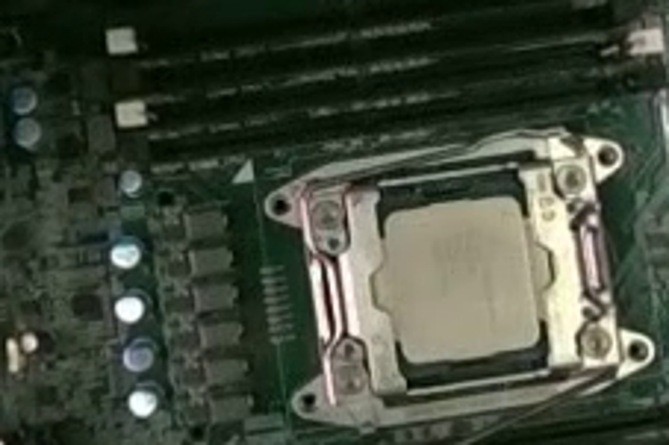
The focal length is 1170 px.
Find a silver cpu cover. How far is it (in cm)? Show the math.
Pixel: (455, 257)
Edges: (315, 301), (606, 256)
Span in the image = sqrt((606 - 315)**2 + (301 - 256)**2) = 294 px
Physical span ~ 8.3 cm
Distance from the camera = focal length * physical span / span in the image = 1170 * 8.3 / 294 = 33.0 cm
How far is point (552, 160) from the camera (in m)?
0.330
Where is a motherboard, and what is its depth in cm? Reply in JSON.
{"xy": [514, 278], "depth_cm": 32.5}
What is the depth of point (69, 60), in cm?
33.2
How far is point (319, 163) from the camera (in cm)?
33.2
